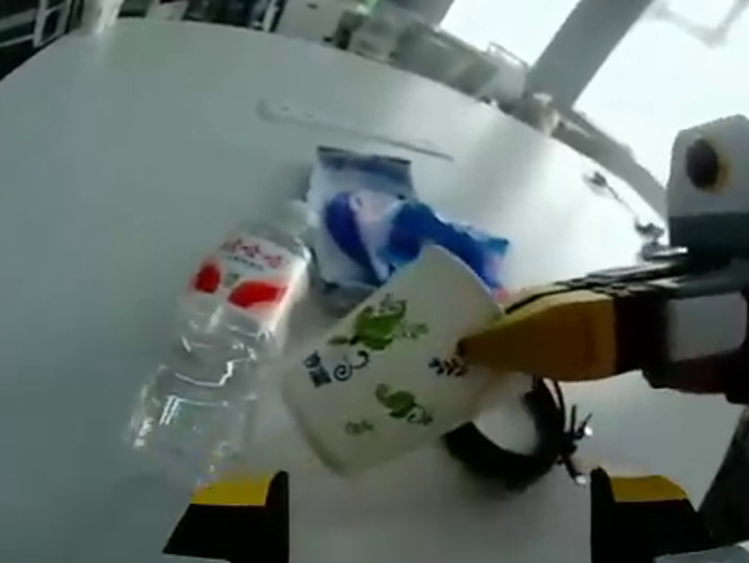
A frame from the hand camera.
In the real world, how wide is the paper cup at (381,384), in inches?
2.1in
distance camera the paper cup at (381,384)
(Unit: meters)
0.127m
